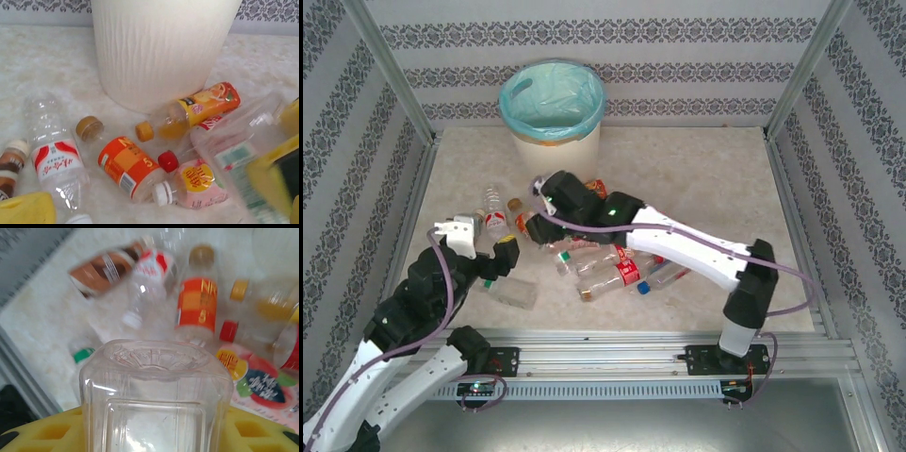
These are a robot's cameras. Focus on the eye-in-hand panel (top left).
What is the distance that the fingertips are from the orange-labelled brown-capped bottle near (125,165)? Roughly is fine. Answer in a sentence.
That's about 270 millimeters.
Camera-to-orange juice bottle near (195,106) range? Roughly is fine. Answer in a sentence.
It's roughly 446 millimeters from the lens.
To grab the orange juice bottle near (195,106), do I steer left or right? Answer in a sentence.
For the orange juice bottle near (195,106), it's right.
